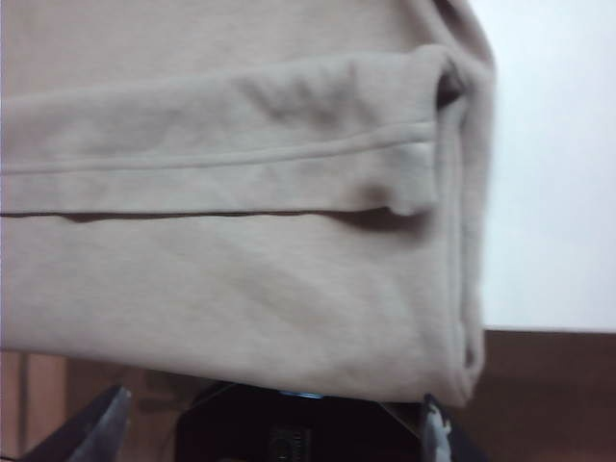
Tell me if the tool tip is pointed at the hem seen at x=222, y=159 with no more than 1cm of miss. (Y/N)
N
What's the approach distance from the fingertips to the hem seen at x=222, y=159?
I'd say 11.0cm.
